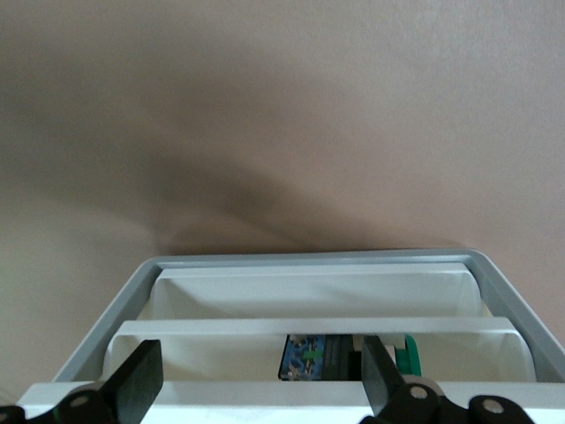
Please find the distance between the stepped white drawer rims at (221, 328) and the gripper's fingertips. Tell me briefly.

60 mm from the fingertips.

